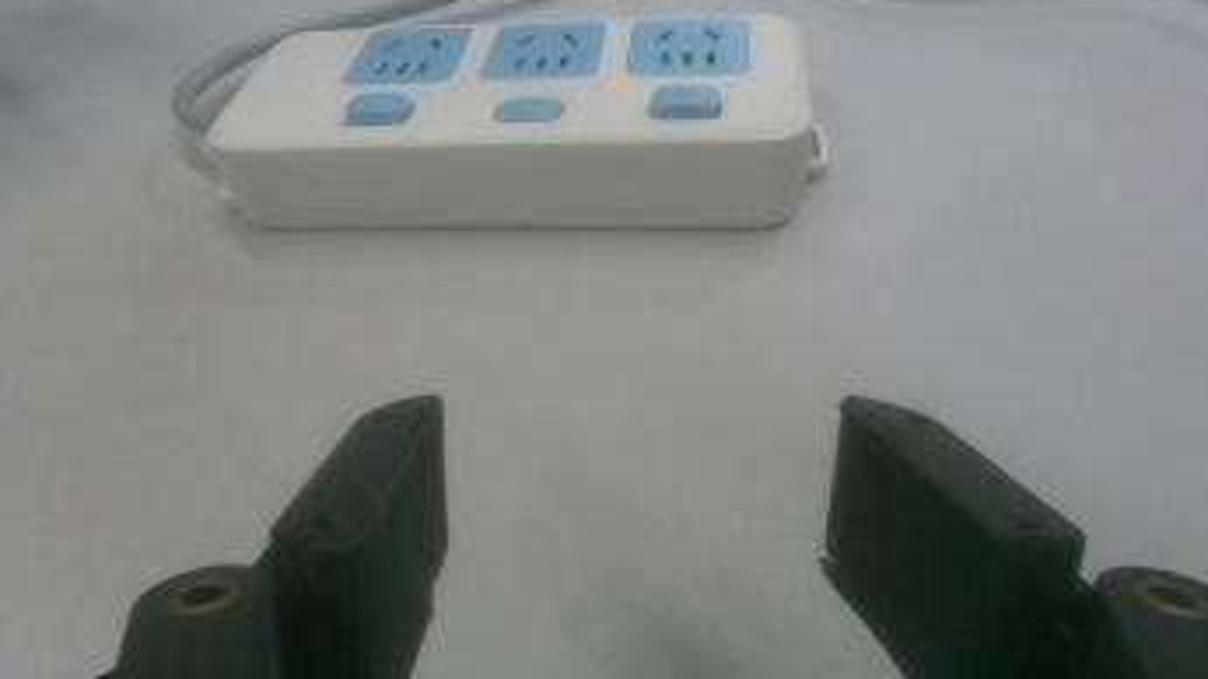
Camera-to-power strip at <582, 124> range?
19.9cm
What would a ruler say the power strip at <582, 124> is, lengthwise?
16.4cm
